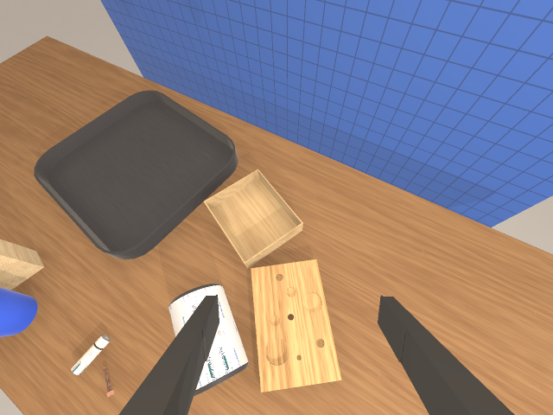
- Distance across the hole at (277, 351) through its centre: 32mm
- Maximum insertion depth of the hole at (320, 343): 6mm
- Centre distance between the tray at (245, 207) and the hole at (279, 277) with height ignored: 113mm
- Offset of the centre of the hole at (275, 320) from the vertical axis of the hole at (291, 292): 45mm
